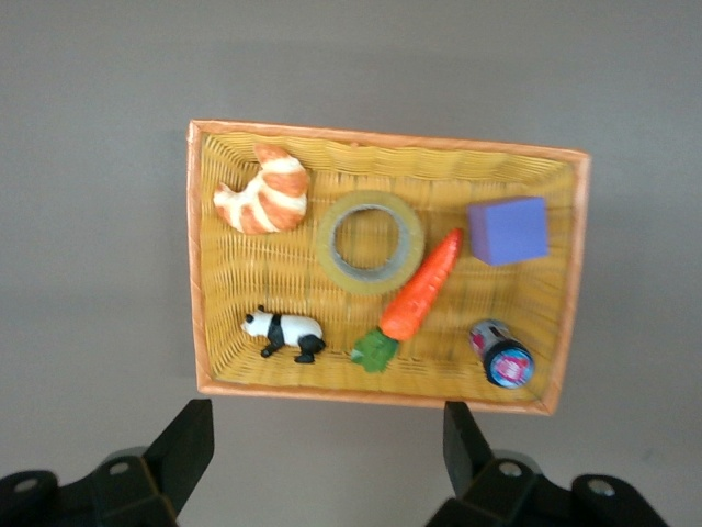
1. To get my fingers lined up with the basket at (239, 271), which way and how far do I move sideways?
Maybe 12 cm to the left.
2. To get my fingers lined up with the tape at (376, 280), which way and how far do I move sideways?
Maybe 3 cm to the right.
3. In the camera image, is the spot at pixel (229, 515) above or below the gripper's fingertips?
In the camera image, the spot at pixel (229, 515) is below the gripper's fingertips.
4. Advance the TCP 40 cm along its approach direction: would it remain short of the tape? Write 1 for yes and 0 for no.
0
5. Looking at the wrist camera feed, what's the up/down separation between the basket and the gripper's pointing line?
Just 3 cm up.
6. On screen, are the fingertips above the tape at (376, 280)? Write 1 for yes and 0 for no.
0.
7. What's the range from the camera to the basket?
Around 49 cm.
